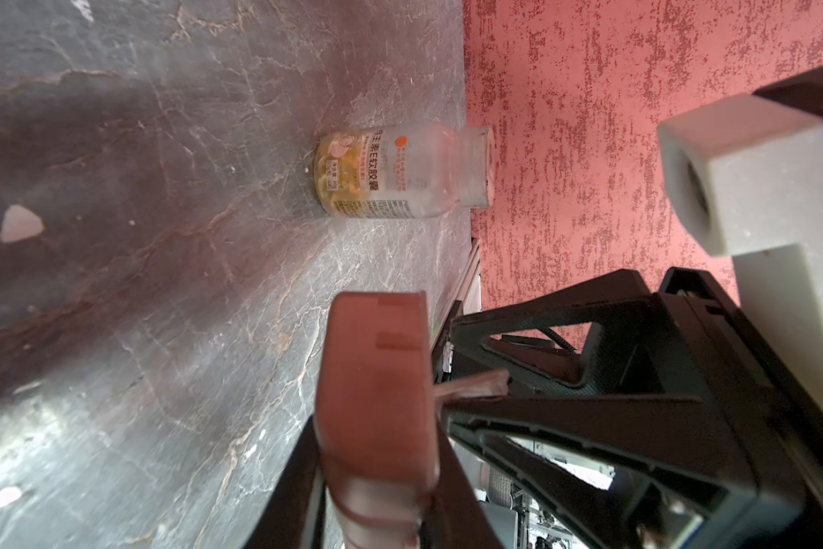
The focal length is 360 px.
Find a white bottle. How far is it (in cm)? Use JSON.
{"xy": [412, 170], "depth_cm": 18.4}
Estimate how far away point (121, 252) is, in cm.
11.4
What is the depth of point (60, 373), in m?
0.100
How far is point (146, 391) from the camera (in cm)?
12.2
